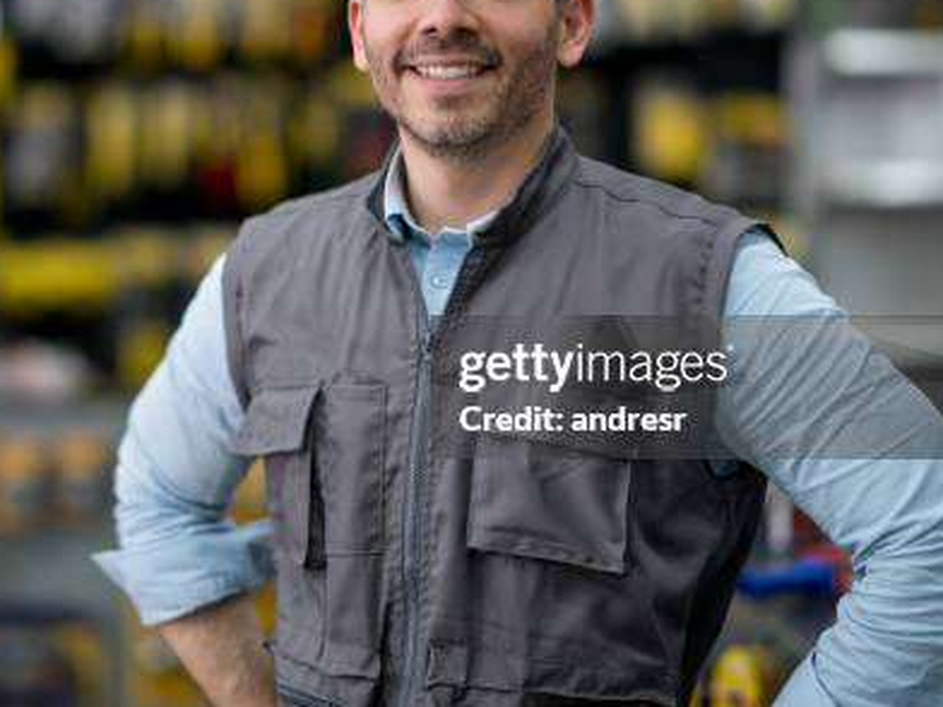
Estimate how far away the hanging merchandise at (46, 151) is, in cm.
523.8
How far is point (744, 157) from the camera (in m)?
5.395
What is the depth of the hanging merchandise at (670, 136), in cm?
537.1
